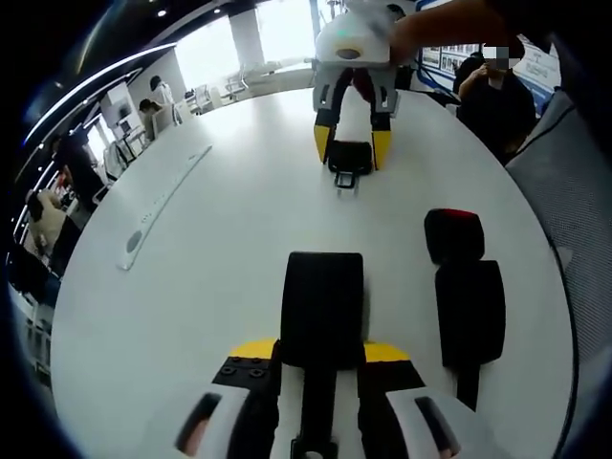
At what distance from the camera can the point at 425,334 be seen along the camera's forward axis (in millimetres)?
119

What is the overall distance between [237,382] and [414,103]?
62.1 cm

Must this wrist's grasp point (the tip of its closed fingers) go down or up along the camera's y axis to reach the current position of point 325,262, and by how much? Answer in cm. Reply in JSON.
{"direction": "up", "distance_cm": 4.8}

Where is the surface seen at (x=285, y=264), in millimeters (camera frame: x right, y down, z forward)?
(-25, 17, 165)

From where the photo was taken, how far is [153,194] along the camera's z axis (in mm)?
286

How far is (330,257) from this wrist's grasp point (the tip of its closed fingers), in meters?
0.051

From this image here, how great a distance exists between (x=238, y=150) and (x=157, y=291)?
0.850ft

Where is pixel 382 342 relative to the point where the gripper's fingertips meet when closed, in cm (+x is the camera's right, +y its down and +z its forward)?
(4.1, 0.8, 0.6)

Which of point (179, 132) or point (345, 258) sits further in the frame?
point (179, 132)

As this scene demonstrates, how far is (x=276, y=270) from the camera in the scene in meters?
0.163

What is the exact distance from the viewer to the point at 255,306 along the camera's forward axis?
5.79 inches

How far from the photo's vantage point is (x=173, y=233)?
0.208 meters

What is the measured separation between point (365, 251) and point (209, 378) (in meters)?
0.162

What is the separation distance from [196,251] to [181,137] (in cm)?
56.4

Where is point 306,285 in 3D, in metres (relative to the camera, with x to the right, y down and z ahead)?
(-0.005, 0.023, 0.110)

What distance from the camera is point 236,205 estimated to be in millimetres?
217

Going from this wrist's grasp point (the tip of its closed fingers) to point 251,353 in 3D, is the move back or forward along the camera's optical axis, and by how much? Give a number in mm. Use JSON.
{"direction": "back", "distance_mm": 30}

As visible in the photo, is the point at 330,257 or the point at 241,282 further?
the point at 241,282

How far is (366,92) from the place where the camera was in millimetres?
198

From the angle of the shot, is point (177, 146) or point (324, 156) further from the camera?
point (177, 146)

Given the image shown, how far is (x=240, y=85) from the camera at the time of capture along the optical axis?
8.450 ft

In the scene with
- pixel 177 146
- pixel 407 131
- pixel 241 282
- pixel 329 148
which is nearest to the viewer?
pixel 241 282

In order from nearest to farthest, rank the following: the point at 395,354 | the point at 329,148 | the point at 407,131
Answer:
the point at 395,354 → the point at 329,148 → the point at 407,131

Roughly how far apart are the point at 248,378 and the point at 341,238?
5.22 inches

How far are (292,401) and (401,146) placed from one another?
12.72 inches

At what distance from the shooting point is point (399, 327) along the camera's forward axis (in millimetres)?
125

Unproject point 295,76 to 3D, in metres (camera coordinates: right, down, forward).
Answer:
(-0.196, -1.571, 1.413)
